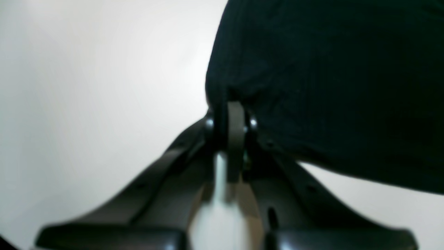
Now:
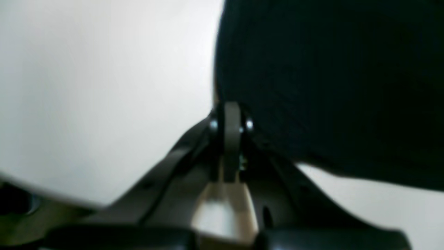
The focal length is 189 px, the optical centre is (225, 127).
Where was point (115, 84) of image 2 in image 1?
[104, 137]
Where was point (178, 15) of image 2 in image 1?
[171, 64]
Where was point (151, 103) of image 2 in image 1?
[140, 156]
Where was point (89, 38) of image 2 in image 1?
[81, 90]
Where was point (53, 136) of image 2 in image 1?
[32, 196]
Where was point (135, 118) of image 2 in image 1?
[122, 174]
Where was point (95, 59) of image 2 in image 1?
[85, 111]
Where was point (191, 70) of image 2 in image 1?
[184, 118]
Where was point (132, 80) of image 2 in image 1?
[122, 131]
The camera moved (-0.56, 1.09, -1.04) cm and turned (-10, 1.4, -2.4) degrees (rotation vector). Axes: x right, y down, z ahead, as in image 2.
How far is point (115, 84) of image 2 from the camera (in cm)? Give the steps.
In image 1: (104, 137)
Lens distortion: small
Corrected for the turn = (104, 137) rotated by (10, -1.4, 2.4) degrees = (97, 98)
Parallax in x = 97 - 115 = -18 px
Pixels from centre = 97 - 225 = -128 px
Depth = (focal length · move right - pixels from centre · move ahead) / parallax = (189 · (-0.56) - (-128) · (-1.04)) / (-18) = (-105.84 - 133.12) / (-18) = -238.96 / (-18) = 13.3 cm
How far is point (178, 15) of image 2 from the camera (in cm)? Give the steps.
In image 1: (171, 64)
Lens distortion: small
Corrected for the turn = (171, 64) rotated by (10, -1.4, 2.4) degrees = (165, 21)
Parallax in x = 165 - 178 = -13 px
Pixels from centre = 165 - 225 = -60 px
Depth = (focal length · move right - pixels from centre · move ahead) / parallax = (189 · (-0.56) - (-60) · (-1.04)) / (-13) = (-105.84 - 62.4) / (-13) = -168.24 / (-13) = 12.9 cm
